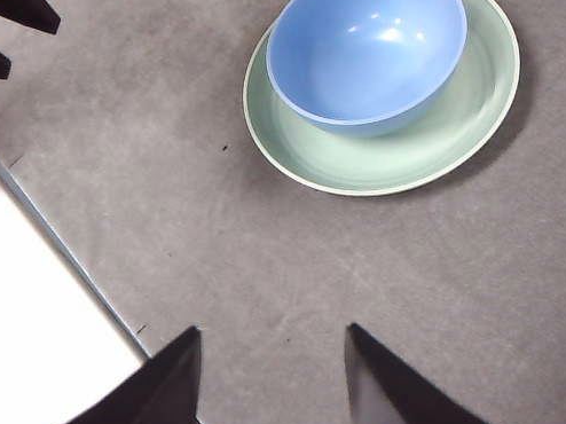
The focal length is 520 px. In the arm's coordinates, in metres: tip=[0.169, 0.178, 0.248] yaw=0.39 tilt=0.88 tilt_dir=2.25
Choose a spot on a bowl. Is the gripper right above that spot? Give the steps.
Bowl: at (367, 41)
Spot straight below the gripper: (388, 422)
Gap right in the image ~ 0.013 m, ignoring height (the point only appears left of the landing spot because of the viewpoint)
Gap up in the image ~ 0.275 m
Image right, in the arm's axes = (cos(yaw), sin(yaw)) = (cos(0.39), sin(0.39)) = (0.925, 0.380)
Image up, in the arm's axes = (-sin(yaw), cos(yaw)) = (-0.380, 0.925)
Move = gap right * image right + gap up * image up = 0.013 * (0.925, 0.380) + 0.275 * (-0.380, 0.925) = (-0.092, 0.259) m
Target = tip + move = (0.169, 0.178) + (-0.092, 0.259) = (0.077, 0.437) m
Length of the move = sqrt((-0.092)**2 + 0.259**2) = 0.275 m
Lined up (within 0.02 m)? 0.275 >= 0.02, so no
